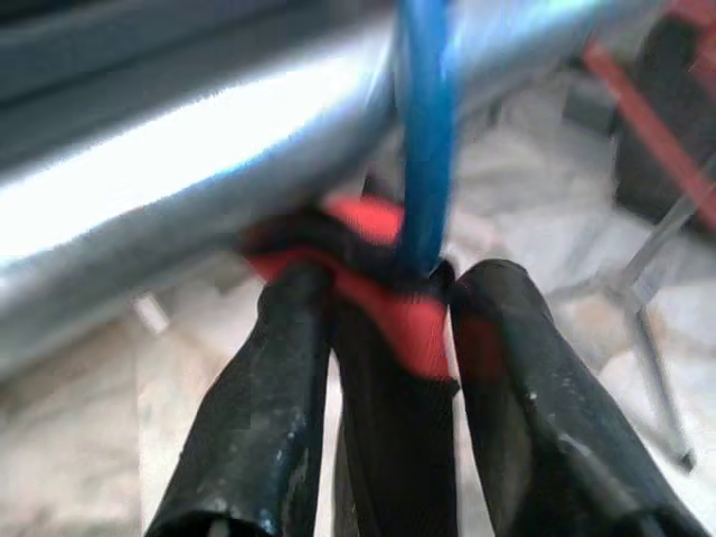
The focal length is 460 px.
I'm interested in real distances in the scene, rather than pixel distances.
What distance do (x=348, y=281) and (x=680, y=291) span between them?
43.43 inches

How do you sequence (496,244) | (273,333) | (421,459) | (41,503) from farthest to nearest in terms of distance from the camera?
1. (496,244)
2. (41,503)
3. (421,459)
4. (273,333)

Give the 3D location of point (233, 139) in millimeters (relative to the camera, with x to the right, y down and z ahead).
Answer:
(-23, -23, 80)

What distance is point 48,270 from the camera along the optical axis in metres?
0.07

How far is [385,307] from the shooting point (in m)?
0.09

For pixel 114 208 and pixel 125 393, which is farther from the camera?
pixel 125 393

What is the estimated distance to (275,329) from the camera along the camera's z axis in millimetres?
74

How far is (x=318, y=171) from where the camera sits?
85 millimetres

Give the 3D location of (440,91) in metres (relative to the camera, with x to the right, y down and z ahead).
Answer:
(0.011, -0.024, 0.063)

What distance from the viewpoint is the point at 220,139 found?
0.08m

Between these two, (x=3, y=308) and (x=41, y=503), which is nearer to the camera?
(x=3, y=308)

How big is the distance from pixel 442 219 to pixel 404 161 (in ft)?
0.04

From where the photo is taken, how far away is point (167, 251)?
8.1 centimetres

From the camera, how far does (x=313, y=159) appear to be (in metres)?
0.08

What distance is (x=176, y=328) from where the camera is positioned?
101.4 cm

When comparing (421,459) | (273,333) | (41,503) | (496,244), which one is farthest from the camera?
(496,244)

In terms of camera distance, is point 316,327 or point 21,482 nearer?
point 316,327

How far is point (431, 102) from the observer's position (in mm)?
64

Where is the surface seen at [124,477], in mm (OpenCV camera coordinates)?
(-425, 381, 812)

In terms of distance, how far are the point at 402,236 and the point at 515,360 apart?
0.089 ft

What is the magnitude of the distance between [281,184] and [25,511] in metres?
1.02

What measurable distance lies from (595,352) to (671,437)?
0.613 ft

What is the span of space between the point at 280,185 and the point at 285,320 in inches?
1.00
